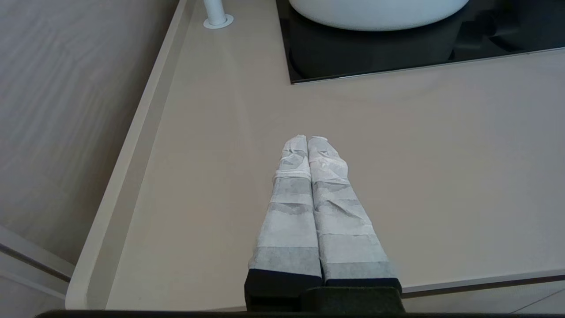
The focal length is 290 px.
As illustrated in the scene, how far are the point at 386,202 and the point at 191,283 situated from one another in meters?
0.19

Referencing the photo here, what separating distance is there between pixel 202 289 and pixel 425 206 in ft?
0.70

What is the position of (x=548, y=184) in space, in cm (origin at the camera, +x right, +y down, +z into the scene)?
(25.0, 2.2, 26.6)

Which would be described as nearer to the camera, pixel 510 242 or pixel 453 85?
pixel 510 242

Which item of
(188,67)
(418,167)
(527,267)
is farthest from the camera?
(188,67)

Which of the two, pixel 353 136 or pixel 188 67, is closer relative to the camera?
pixel 353 136

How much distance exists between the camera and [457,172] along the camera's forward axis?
0.28 meters

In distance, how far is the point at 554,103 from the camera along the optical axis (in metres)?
0.33

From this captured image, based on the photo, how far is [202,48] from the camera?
47.8cm

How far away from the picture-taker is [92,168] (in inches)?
12.89

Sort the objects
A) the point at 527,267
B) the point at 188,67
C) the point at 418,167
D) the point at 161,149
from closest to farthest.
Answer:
the point at 527,267 → the point at 418,167 → the point at 161,149 → the point at 188,67

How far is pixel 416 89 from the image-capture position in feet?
1.19

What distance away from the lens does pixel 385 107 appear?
1.147 ft

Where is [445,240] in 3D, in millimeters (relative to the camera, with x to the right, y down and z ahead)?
(141, 68, 245)

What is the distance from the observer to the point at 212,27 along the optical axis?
517 millimetres

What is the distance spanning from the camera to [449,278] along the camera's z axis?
0.23 m

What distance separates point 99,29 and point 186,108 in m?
0.14

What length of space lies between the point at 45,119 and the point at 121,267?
0.16 m

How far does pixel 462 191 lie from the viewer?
271 millimetres

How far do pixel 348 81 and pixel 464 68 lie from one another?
0.506 feet

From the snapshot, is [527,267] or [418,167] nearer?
[527,267]

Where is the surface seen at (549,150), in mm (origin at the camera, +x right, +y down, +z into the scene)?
(272, -11, 288)

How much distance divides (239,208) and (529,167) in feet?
0.95
